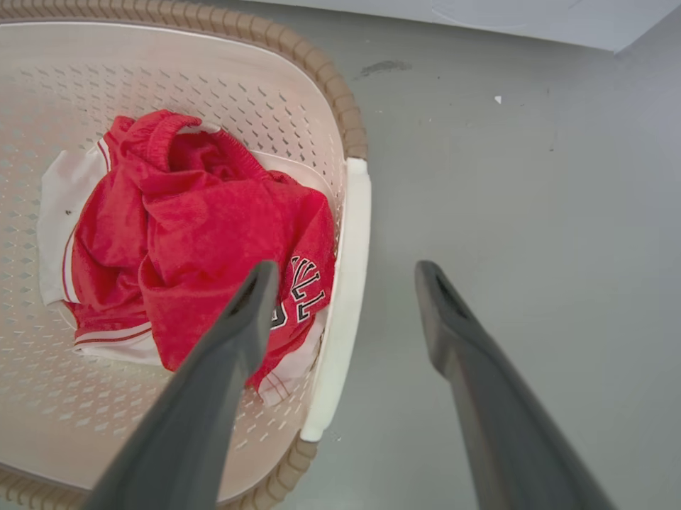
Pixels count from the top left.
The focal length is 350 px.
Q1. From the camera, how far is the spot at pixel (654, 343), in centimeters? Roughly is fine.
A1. 28 centimeters

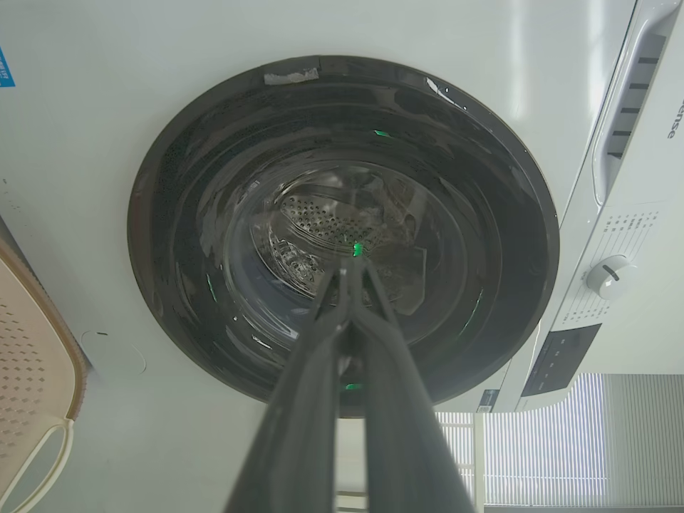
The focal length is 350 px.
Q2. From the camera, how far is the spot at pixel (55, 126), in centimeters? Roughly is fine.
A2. 39 centimeters

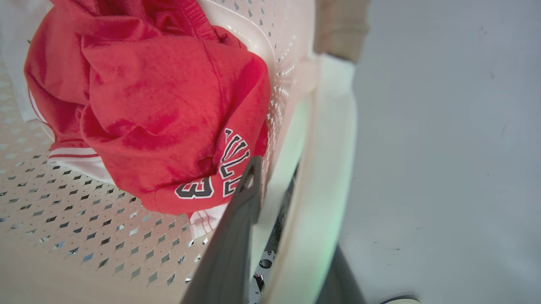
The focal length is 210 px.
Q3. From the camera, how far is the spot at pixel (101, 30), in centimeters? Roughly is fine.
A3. 15 centimeters

